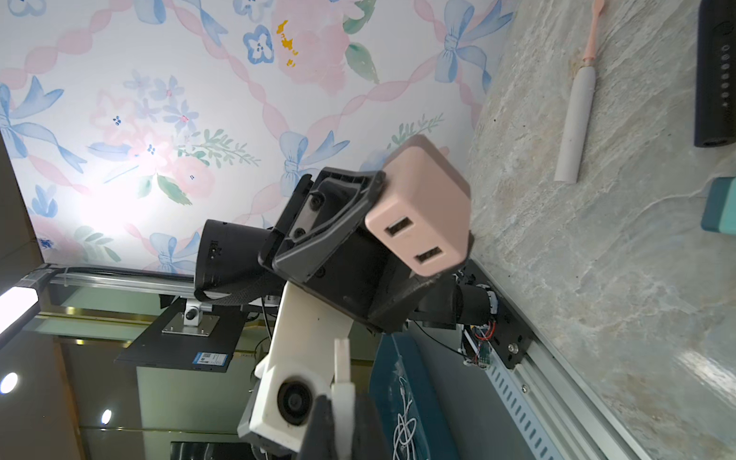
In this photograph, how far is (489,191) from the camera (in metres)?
0.603

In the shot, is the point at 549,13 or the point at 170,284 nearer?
the point at 549,13

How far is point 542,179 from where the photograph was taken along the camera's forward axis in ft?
1.577

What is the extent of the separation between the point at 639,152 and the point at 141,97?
2.557 ft

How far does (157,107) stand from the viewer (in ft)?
1.969

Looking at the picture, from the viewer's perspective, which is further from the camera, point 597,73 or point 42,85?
point 42,85

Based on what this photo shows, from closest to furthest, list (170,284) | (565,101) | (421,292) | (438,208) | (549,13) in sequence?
(438,208) < (421,292) < (565,101) < (549,13) < (170,284)

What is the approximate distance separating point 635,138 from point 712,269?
14.4 centimetres

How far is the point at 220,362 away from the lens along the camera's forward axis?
0.679 m

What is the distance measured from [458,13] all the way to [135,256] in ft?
2.871

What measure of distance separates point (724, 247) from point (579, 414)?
0.708ft

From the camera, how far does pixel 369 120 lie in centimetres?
69.7

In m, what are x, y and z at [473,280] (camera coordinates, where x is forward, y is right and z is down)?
(0.596, 0.191, 0.088)

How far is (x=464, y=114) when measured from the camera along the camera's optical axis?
0.733 meters

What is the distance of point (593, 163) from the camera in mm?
405

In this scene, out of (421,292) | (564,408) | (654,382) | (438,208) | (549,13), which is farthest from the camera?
(549,13)

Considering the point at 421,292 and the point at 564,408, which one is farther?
the point at 564,408

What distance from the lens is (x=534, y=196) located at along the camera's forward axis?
0.492 meters

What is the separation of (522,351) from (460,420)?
0.704 feet

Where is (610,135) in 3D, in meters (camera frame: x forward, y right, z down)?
(0.388, 0.280, -0.103)

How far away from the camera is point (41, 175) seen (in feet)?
2.000

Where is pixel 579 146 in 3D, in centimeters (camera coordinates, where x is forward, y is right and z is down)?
(41.8, 26.5, -9.8)

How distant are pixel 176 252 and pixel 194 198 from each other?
0.147 meters
